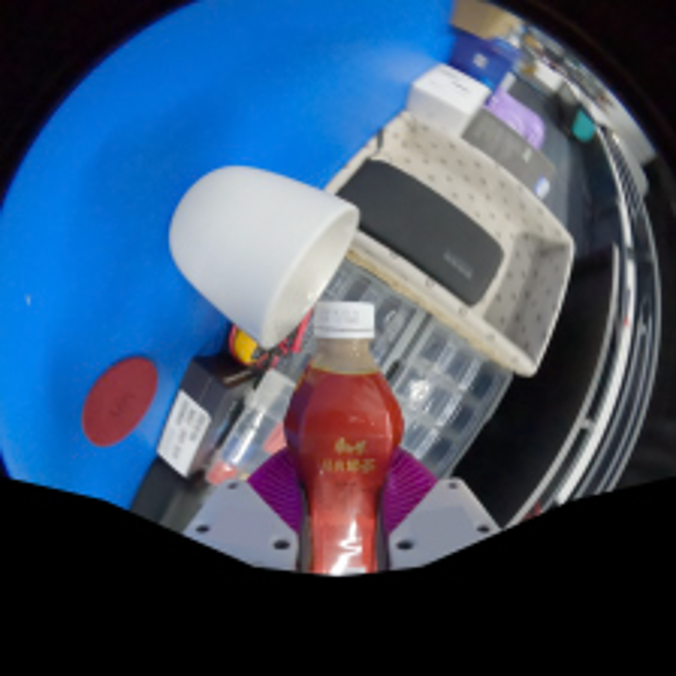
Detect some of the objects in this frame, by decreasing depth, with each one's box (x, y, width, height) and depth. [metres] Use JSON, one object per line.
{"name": "clear plastic organizer box", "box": [278, 260, 235, 217], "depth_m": 0.366}
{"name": "black box", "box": [157, 353, 100, 124], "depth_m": 0.232}
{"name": "white cup", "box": [169, 166, 190, 184], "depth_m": 0.096}

